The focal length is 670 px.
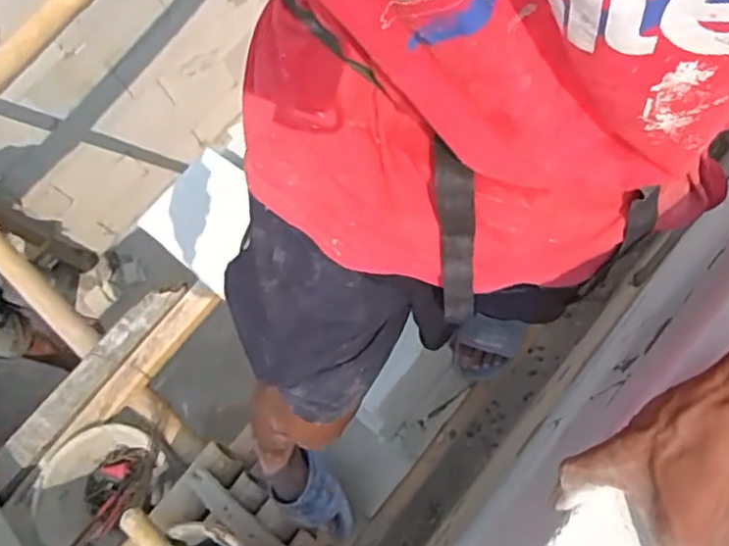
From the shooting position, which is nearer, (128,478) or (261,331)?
(261,331)

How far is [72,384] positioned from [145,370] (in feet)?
0.448

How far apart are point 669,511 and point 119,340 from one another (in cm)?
124.5

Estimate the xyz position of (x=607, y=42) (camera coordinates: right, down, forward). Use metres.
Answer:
(0.085, -0.080, 0.226)

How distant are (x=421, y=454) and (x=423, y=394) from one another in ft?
0.357

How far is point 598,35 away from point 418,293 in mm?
377

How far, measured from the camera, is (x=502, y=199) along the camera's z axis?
42.0 cm

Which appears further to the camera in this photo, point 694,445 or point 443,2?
point 694,445

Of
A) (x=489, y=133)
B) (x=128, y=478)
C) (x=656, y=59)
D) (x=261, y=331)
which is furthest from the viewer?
(x=128, y=478)

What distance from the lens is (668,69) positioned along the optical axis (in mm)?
239

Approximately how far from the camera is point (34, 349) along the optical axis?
2.682 metres

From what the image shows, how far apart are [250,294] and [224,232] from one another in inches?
28.66

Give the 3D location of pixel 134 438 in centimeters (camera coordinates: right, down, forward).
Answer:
(-43.3, 31.7, 133.3)

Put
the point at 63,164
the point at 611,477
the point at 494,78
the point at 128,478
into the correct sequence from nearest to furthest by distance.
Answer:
the point at 494,78
the point at 611,477
the point at 128,478
the point at 63,164

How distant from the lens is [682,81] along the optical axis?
0.241 m

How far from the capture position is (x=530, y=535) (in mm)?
648

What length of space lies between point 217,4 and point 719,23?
2753mm

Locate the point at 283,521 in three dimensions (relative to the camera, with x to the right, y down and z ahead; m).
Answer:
(-0.134, 0.424, 1.167)

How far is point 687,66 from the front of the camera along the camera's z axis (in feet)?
0.770

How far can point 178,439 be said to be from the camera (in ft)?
4.460

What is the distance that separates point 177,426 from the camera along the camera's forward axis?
137.3 centimetres

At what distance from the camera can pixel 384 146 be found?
0.410m

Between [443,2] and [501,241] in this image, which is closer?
[443,2]
